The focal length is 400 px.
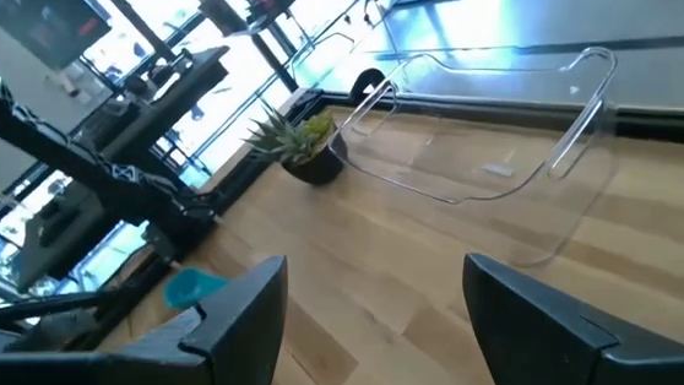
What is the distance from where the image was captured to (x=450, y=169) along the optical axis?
48.2cm

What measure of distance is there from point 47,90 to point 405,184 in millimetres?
3207

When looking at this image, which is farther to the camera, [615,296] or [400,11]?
[400,11]

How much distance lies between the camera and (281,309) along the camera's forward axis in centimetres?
9.3

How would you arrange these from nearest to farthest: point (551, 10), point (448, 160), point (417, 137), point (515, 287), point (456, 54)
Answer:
point (515, 287), point (448, 160), point (417, 137), point (551, 10), point (456, 54)

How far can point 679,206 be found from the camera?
0.309 m

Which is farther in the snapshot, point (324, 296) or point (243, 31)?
point (243, 31)

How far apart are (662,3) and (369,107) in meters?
1.913

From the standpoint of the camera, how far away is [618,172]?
14.05 inches

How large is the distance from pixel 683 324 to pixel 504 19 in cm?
262.5

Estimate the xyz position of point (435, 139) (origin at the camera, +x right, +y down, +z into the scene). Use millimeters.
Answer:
(126, -71, 537)

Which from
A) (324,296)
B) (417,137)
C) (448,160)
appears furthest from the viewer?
(417,137)

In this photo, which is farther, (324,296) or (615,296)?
(324,296)

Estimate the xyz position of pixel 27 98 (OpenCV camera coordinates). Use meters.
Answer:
(-2.190, -0.652, 2.752)

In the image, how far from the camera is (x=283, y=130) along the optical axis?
1.938ft

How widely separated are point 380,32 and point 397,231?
11.104 feet

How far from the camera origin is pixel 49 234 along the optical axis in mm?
1019

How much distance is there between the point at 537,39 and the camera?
2.128 metres

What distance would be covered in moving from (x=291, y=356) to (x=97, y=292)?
0.421m

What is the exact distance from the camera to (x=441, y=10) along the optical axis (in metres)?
3.099

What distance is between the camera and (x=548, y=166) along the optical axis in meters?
0.278

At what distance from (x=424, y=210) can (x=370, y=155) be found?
167 millimetres

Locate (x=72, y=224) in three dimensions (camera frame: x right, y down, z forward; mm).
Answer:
(-693, 84, 1012)
